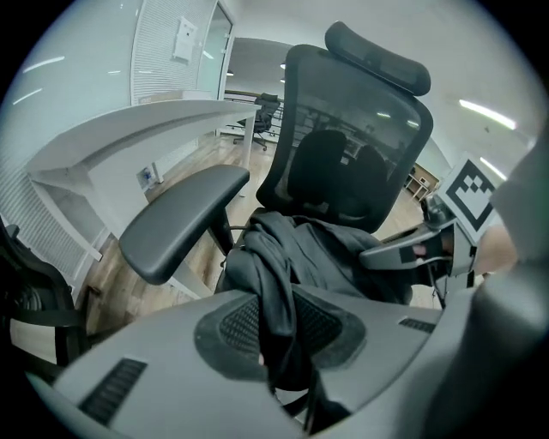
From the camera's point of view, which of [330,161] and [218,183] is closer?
[218,183]

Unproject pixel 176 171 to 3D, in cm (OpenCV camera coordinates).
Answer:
(-110.4, -54.9, 120.1)

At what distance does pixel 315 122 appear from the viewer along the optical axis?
299 millimetres

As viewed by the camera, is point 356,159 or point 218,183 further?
point 356,159

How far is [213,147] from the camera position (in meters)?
1.855

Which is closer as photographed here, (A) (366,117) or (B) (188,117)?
(B) (188,117)

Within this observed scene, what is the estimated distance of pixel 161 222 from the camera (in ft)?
0.355

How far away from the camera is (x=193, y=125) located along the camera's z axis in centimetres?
15.7

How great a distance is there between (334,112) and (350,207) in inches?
11.91

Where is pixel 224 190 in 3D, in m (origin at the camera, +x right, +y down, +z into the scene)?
(-0.072, -0.043, 0.177)

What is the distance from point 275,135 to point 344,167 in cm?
274.7

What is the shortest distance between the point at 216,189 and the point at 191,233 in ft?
0.256

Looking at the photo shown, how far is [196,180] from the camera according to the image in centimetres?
17.6

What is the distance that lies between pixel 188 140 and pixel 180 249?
7.37 inches

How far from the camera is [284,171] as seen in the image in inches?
14.83

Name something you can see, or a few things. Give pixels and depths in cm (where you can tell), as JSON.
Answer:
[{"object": "bag", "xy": [275, 282]}, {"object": "backrest", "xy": [352, 145], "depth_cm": 31.3}]

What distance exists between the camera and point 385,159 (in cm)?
30.8

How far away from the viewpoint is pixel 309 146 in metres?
0.334
